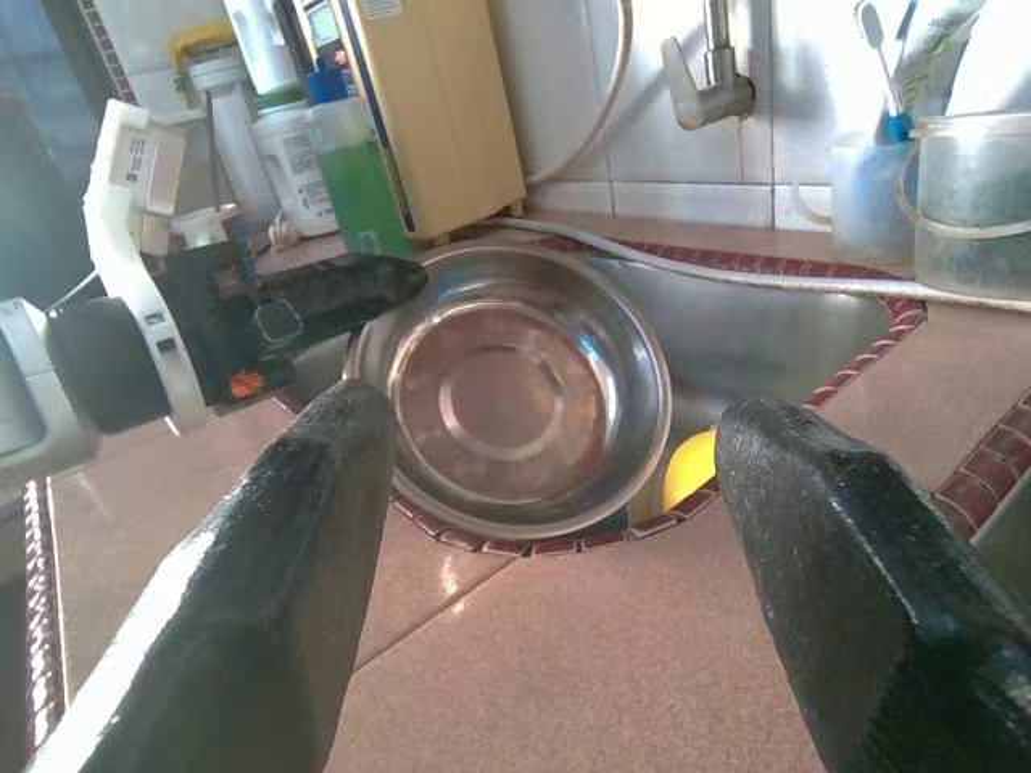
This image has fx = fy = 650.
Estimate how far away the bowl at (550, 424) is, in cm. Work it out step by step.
True size ≈ 13.2 cm
Opposite edges: (404, 306), (634, 493)
Size in the image = √((634 − 404)² + (493 − 306)²) = 296 px
Distance = focal length × true size ÷ size in the image = 650 × 13.2 ÷ 296 = 29.0 cm
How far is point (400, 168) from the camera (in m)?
0.649
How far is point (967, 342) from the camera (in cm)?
32.6
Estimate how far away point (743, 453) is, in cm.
9.3
